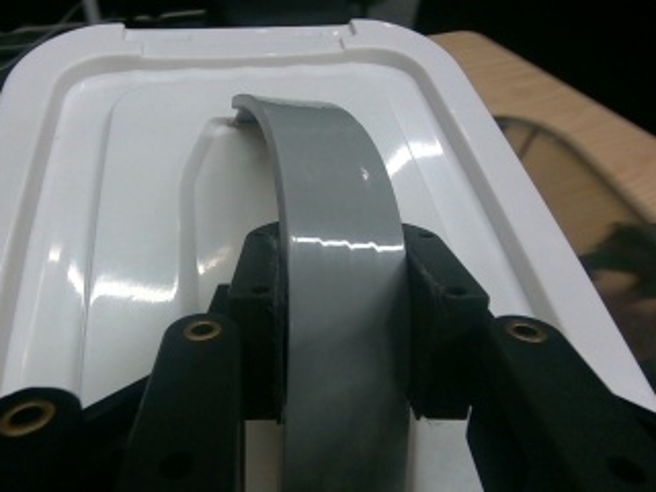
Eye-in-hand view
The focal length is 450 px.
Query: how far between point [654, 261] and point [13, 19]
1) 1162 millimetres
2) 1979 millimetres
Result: 2
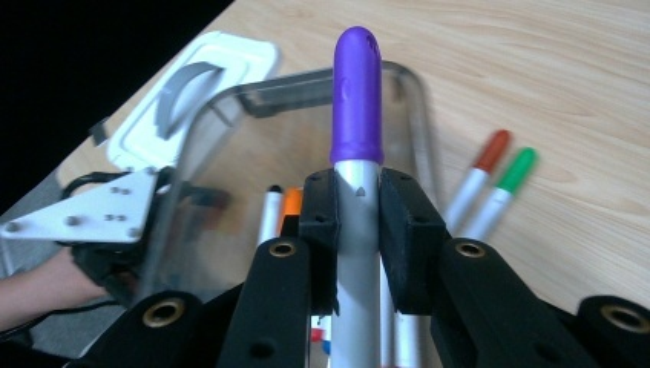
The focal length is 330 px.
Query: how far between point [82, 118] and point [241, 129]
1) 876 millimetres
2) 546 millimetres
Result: 1
